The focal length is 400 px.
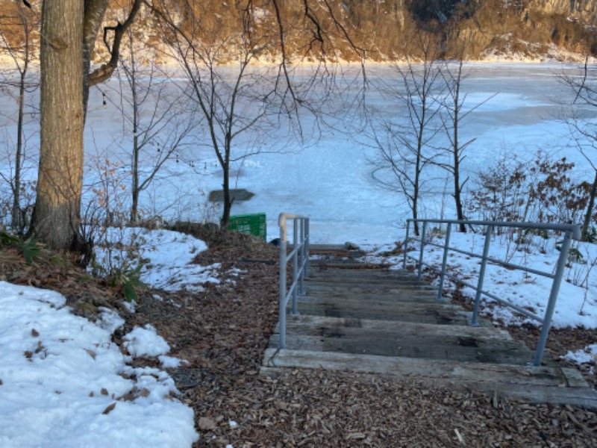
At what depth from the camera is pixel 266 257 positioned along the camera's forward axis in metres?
7.37

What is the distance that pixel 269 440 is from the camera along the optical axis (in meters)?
1.86

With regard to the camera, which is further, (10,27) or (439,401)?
(10,27)

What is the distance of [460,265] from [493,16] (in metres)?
56.2

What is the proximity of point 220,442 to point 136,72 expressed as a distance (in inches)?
381

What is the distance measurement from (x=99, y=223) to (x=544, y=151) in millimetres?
19874

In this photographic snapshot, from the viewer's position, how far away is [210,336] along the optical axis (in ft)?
9.93

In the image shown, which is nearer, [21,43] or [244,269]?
[244,269]

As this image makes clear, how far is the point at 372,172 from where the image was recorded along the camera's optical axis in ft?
63.8

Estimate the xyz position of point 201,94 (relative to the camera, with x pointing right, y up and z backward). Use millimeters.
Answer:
(-2506, 3357, -10438)

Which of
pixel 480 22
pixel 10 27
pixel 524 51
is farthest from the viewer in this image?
pixel 524 51

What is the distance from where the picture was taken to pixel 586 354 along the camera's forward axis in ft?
9.70

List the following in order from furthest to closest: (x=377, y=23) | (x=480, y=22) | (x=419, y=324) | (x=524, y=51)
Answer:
1. (x=524, y=51)
2. (x=480, y=22)
3. (x=377, y=23)
4. (x=419, y=324)

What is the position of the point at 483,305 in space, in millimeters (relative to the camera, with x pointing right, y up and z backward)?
(2115, -936, -4609)

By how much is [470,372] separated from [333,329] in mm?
1048

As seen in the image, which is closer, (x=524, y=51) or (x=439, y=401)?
(x=439, y=401)

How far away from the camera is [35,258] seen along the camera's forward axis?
3217mm

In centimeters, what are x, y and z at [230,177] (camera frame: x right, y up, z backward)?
(-321, 222, -1914)

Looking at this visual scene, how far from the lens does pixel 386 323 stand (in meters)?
3.30

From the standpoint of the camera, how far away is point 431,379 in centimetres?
230

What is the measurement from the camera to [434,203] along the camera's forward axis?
16141 millimetres

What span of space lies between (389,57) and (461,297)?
31.1 ft

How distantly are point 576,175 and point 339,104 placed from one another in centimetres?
1112
